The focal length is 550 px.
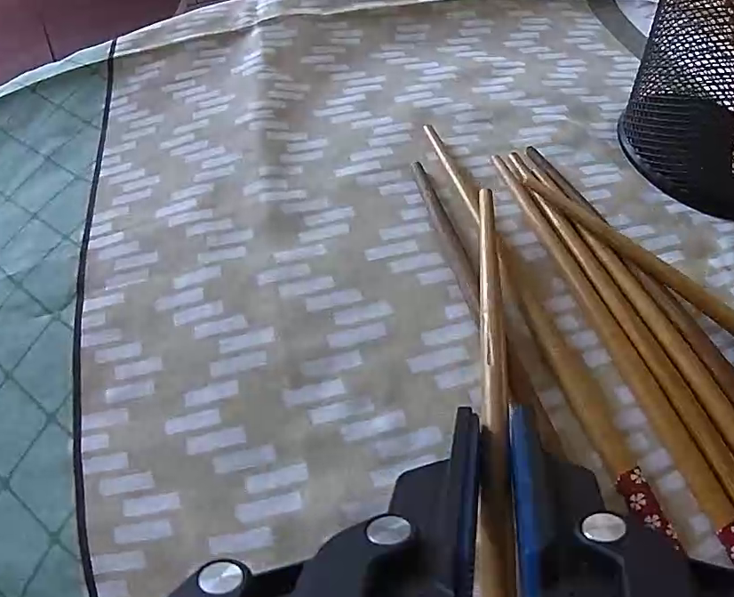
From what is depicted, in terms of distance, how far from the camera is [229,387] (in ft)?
0.480

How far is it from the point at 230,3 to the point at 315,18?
2.20 inches

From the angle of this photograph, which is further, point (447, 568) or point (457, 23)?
point (457, 23)

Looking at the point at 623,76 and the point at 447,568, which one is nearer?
the point at 447,568

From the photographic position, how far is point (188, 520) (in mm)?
124

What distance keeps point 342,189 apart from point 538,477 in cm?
12.8

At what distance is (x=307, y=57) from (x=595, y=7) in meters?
0.177

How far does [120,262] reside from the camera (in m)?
0.176

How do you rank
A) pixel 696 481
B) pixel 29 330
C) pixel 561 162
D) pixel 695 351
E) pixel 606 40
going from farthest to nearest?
pixel 606 40 > pixel 561 162 > pixel 29 330 > pixel 695 351 > pixel 696 481

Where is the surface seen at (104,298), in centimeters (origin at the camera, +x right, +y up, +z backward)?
(-8.8, -0.1, -16.7)

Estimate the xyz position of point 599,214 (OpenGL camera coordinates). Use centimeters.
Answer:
(8.0, 2.9, -17.6)

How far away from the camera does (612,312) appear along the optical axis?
0.486 feet

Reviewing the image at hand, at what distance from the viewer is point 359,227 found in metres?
0.179

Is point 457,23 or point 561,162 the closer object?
point 561,162

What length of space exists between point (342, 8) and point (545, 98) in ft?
0.394

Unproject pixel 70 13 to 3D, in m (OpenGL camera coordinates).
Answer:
(-0.694, 0.596, -0.960)

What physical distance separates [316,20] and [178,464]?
0.727ft

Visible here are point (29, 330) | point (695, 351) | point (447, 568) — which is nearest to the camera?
point (447, 568)

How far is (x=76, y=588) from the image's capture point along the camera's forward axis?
11.2 cm

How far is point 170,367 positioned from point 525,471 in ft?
0.342

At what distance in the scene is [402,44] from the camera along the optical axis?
254 mm

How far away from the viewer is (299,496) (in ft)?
0.416

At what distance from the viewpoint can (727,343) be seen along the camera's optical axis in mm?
141
